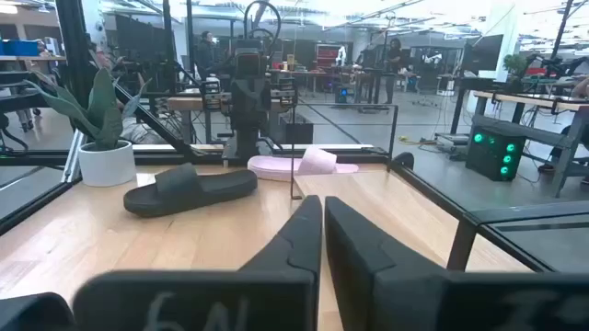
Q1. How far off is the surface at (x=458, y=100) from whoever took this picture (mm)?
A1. 3616 mm.

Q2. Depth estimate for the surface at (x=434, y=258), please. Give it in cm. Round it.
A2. 35 cm.

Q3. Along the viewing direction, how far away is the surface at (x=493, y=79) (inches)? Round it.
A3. 126 in.

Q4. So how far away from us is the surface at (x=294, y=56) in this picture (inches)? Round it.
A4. 166 in.

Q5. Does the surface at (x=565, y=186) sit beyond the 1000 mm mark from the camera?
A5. Yes.

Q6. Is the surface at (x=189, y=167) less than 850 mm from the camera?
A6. Yes.

